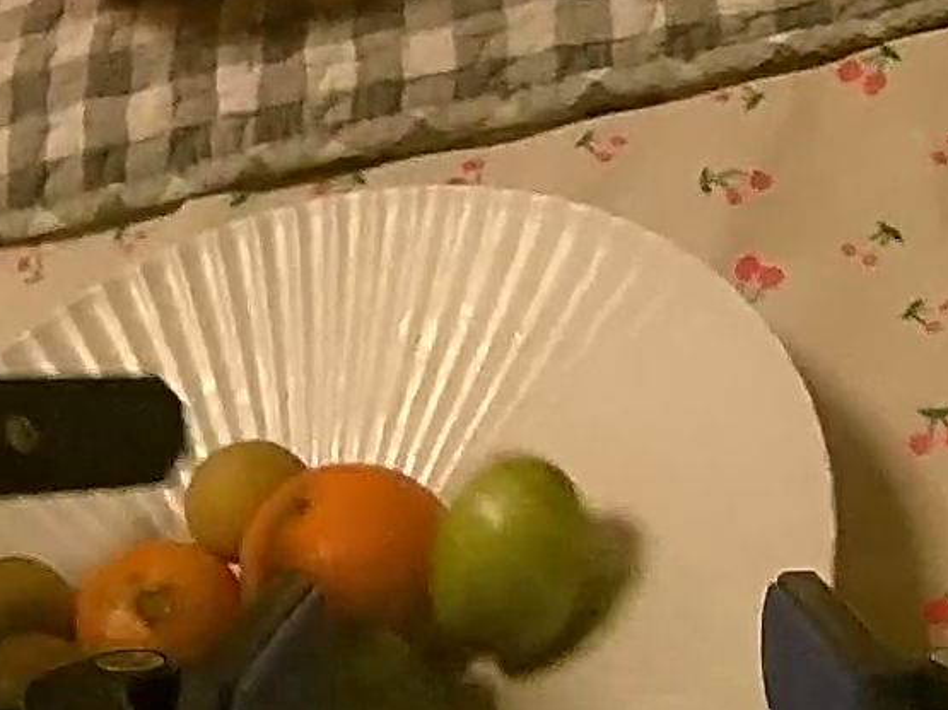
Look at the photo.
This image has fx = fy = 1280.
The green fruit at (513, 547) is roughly 2.8 cm across.
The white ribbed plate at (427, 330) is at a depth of 27.4 cm.
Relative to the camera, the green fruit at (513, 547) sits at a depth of 21.1 cm.
